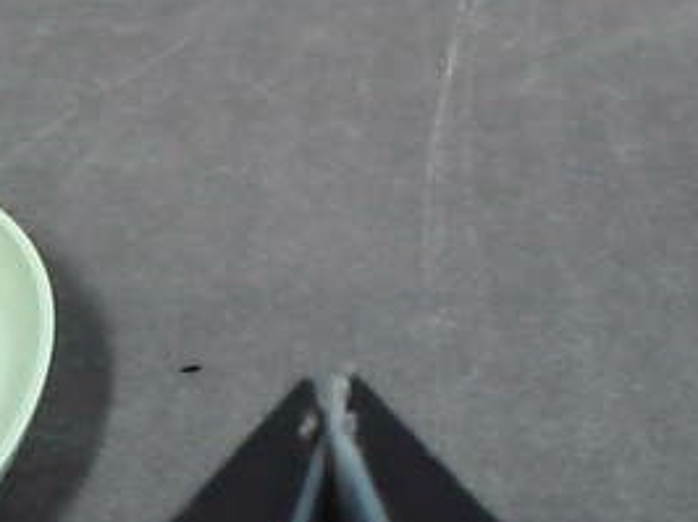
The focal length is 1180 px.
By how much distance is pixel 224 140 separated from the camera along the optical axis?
39.8cm

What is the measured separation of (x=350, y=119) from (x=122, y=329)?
12.4 centimetres

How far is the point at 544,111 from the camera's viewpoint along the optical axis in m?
0.411

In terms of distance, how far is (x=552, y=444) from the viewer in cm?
28.9

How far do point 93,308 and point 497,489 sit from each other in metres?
0.125

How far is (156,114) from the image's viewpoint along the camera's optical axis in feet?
1.356

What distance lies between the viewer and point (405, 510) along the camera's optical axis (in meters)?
0.099

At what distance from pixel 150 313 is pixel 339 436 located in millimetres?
223

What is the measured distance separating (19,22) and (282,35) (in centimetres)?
10.8

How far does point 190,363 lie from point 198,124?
0.397 ft

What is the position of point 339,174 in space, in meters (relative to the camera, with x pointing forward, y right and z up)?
(0.382, -0.003, 0.028)

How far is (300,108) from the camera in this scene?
41.5 centimetres

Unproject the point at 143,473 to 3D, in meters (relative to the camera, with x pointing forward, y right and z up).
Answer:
(0.284, -0.049, -0.050)

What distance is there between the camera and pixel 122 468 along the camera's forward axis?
0.936 feet

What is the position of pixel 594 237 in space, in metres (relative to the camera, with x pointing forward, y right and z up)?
(0.354, 0.073, 0.007)

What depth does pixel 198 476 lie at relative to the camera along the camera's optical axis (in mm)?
284

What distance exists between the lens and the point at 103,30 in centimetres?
46.6
